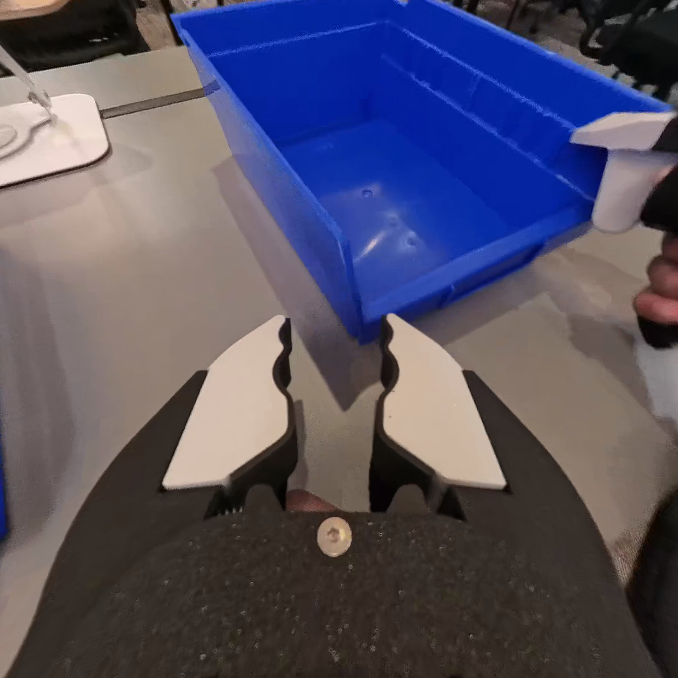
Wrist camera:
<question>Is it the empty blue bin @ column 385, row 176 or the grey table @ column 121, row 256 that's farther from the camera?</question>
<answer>It's the empty blue bin.</answer>
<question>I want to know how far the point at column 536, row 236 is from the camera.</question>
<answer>The point at column 536, row 236 sits about 18.0cm away.</answer>
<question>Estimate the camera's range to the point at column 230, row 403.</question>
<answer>Looks like 8.0cm.</answer>
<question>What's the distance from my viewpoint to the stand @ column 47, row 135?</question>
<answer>It's roughly 31.7cm from the lens.</answer>
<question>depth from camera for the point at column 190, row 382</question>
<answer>The camera is 8.7cm from the point at column 190, row 382.</answer>
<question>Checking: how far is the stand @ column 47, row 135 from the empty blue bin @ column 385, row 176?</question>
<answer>approx 37.8cm</answer>
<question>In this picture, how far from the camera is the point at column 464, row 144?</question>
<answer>Somewhere near 26.8cm.</answer>
